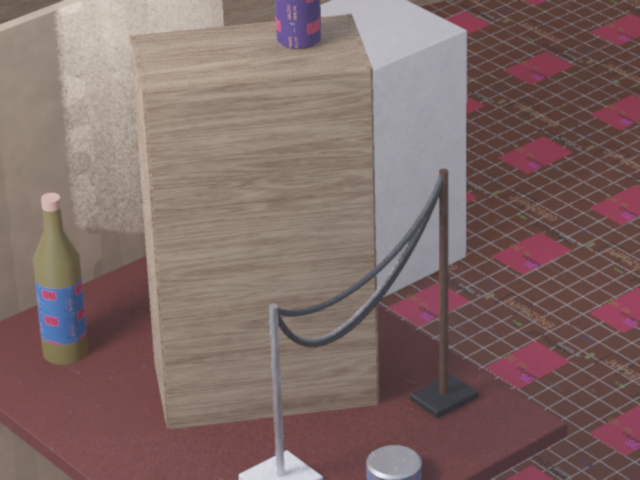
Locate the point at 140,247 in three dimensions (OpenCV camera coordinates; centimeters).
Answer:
(-31.8, 1.3, 454.9)

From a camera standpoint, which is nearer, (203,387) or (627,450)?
(203,387)

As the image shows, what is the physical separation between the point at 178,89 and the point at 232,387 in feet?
1.798

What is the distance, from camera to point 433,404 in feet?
13.481

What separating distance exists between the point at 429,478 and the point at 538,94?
249.4cm

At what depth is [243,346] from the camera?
13.244 ft

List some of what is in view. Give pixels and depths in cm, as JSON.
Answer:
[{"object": "can", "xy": [394, 464], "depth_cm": 394.5}]

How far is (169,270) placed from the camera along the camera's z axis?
3940 mm

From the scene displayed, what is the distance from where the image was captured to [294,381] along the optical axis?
160.95 inches

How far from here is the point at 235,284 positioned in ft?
13.036

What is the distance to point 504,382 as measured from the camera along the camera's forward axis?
5.296 m

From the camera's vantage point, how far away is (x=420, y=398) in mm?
4124

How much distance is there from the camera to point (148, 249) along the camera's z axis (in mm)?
4065

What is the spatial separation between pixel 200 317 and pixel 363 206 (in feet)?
1.022

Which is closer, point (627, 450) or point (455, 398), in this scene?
point (455, 398)

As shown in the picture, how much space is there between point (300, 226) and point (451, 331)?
1.568 m

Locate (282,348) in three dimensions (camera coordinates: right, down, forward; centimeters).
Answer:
(-5.9, 17.1, 405.1)

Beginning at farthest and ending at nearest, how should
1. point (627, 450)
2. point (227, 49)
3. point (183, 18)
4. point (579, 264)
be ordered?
point (579, 264), point (627, 450), point (183, 18), point (227, 49)
